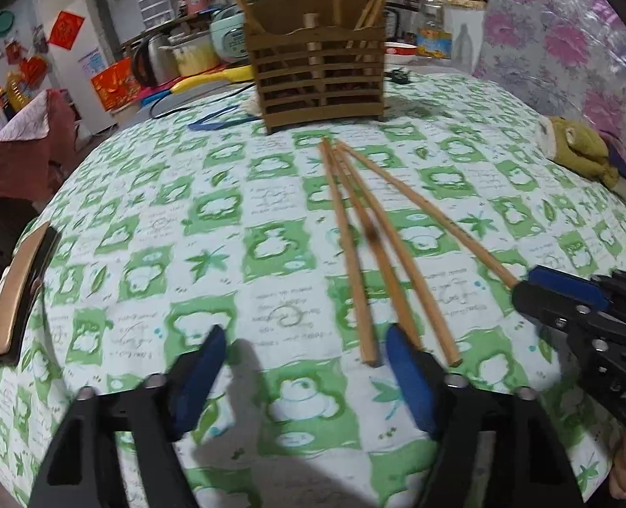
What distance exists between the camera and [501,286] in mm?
130

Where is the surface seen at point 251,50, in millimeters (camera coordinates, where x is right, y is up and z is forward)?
(-58, 201, 198)

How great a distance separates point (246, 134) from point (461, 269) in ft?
0.855

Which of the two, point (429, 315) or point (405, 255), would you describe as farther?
point (405, 255)

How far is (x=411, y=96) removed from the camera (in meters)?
0.334

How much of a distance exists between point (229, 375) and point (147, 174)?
9.84 inches

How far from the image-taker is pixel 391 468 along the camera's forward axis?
79 mm

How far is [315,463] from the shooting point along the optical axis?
8.4cm

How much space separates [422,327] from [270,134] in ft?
0.814

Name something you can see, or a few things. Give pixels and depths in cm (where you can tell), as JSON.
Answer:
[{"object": "olive stuffed toy", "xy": [580, 148]}, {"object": "slatted wooden holder", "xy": [318, 80], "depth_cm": 23.6}]

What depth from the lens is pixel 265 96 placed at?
244 mm

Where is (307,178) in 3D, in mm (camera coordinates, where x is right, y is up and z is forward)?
(-4, 60, 206)

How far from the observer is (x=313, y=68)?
22.4 cm

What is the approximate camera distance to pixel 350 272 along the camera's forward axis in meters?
0.144

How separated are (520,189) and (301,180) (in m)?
0.201

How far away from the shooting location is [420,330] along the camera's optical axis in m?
0.120

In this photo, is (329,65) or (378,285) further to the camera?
(329,65)

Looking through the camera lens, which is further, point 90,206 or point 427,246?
point 90,206
